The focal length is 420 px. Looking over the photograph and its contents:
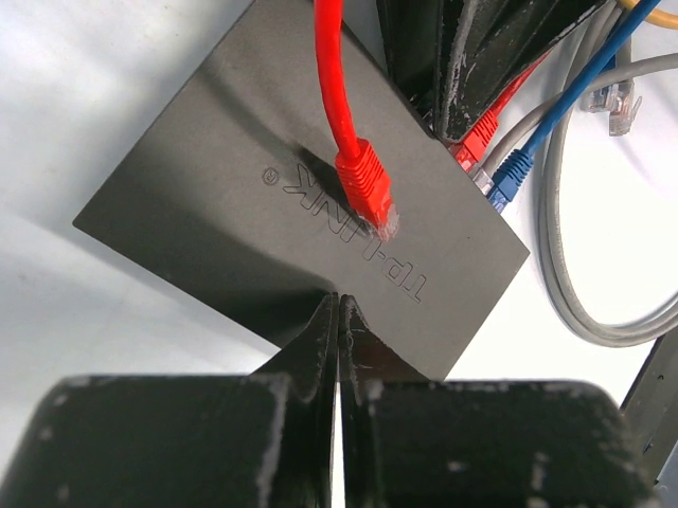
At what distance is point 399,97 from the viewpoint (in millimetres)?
143

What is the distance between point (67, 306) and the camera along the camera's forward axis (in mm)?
130

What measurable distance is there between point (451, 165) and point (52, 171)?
0.13 m

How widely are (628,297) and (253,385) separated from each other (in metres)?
0.34

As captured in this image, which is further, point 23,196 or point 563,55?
point 563,55

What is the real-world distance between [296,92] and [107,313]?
0.10 m

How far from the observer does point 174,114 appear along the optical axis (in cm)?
11.0

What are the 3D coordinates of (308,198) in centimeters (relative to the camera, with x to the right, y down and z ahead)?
(-1.1, -1.9, 13.4)

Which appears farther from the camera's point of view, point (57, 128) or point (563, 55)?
point (563, 55)

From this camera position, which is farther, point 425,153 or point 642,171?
point 642,171

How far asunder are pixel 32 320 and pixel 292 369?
0.10 meters

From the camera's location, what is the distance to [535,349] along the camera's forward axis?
260 millimetres

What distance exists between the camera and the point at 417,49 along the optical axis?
149 millimetres

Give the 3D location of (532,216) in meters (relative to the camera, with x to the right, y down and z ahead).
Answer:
(0.105, -0.023, 0.228)

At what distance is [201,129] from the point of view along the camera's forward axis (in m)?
0.12

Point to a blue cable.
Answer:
[559, 107]

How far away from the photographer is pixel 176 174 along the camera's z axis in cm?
11.4

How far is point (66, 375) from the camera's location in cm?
13.4
